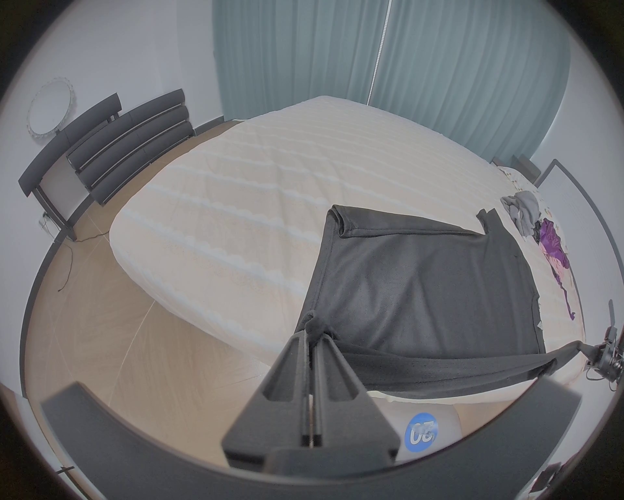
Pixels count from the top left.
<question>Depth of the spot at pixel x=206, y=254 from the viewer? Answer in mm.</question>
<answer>It's about 210 mm away.</answer>
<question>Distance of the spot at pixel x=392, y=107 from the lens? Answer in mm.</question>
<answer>1072 mm or so.</answer>
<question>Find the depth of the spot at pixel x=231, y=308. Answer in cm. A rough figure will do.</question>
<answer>It's 18 cm away.</answer>
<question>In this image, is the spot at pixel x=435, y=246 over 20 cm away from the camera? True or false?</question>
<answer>true</answer>
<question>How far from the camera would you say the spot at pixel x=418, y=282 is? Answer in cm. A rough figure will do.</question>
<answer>21 cm from the camera.</answer>
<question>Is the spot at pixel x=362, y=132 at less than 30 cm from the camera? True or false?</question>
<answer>false</answer>
